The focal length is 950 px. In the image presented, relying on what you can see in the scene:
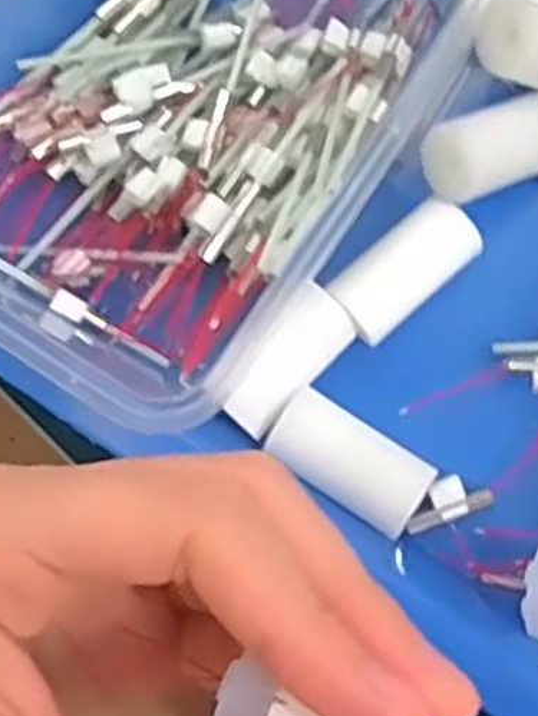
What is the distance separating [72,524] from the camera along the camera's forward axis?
0.475 feet

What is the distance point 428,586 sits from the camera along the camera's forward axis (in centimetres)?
24.8

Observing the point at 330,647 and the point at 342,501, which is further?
the point at 342,501

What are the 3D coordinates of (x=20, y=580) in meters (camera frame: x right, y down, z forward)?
(-0.037, 0.033, 0.146)

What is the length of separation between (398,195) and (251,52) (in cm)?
5.7

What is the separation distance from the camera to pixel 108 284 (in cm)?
25.0

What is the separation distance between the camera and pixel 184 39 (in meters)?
0.267

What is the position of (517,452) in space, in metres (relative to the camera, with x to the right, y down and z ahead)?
(0.064, 0.024, 0.249)

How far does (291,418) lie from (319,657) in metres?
0.104

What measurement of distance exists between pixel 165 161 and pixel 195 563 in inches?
5.34

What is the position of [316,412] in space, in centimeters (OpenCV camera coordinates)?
(1.2, 1.3, 24.2)

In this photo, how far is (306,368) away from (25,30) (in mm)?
121

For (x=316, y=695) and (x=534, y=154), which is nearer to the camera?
(x=316, y=695)

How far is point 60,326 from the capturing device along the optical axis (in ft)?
0.788

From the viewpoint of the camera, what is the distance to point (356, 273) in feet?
0.815

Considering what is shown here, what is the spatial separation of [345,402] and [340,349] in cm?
1.4

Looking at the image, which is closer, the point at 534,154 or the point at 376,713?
the point at 376,713

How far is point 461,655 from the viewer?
24.5 centimetres

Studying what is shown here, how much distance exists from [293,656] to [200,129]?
6.21 inches

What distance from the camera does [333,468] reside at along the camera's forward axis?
0.798ft

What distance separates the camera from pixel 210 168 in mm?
250
